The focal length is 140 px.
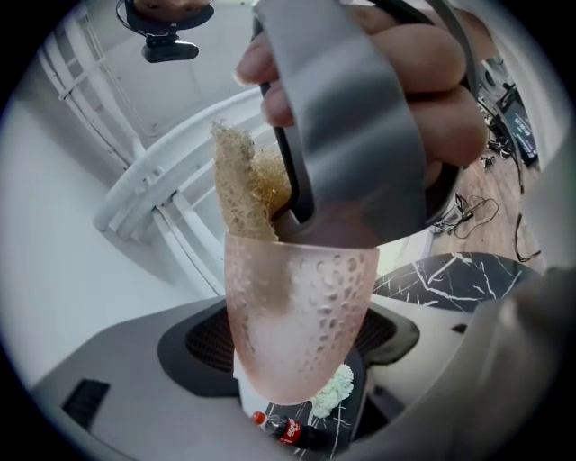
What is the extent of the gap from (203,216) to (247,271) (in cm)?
113.8

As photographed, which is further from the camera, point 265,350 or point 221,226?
point 221,226

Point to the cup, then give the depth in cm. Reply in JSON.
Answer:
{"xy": [298, 315], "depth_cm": 5.9}

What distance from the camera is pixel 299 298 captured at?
59mm

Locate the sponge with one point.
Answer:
(238, 194)

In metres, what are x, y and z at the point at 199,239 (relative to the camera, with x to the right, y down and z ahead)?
(-0.538, 0.055, 0.727)

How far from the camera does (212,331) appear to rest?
6.4cm

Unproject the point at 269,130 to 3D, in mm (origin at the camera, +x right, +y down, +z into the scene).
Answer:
(-196, -1007, 1179)

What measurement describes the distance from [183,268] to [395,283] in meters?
1.02

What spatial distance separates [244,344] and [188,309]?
0.04m

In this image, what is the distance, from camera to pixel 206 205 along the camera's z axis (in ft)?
3.33

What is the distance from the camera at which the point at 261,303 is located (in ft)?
0.21

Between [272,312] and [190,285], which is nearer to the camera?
[272,312]

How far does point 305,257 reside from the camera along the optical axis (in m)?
0.06

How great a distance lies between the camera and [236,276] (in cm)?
6.7

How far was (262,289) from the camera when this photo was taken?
62 millimetres

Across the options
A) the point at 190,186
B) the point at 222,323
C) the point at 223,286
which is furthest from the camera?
the point at 190,186

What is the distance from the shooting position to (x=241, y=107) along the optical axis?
0.77m

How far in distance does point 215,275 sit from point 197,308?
29.55 inches
